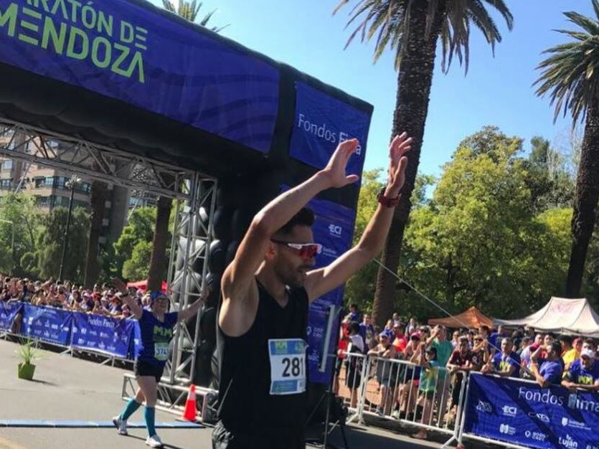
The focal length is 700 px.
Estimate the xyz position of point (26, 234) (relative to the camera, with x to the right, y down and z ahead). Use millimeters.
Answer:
(-30443, 1161, 78423)

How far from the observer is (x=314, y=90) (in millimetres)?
10889

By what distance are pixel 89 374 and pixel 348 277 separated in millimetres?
12687

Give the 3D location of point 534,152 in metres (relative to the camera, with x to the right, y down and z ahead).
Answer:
(20.41, -6.25, 60.67)

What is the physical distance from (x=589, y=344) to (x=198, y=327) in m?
7.18

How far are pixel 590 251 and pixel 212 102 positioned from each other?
118 ft

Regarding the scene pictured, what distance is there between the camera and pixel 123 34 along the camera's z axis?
28.3 ft

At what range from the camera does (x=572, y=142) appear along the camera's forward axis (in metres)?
50.0

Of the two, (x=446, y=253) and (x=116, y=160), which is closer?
(x=116, y=160)

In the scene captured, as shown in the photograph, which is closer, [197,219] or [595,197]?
[197,219]

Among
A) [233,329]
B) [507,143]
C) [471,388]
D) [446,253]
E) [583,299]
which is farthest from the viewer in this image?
[507,143]

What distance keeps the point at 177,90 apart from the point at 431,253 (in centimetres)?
2402

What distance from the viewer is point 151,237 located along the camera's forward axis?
5985cm

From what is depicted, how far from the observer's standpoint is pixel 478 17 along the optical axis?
18.8m

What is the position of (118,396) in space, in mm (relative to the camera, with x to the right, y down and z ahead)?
(-3076, 2936, 11939)

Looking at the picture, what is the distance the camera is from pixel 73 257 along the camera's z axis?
59703mm

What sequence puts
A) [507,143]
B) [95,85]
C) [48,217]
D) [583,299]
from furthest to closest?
[48,217], [507,143], [583,299], [95,85]

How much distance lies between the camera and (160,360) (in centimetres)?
842

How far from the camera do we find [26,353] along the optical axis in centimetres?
1250

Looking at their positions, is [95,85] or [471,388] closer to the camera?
[95,85]

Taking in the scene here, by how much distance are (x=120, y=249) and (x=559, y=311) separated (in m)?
45.8

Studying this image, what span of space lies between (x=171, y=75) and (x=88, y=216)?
59.2 metres

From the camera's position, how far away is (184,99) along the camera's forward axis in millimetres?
9235
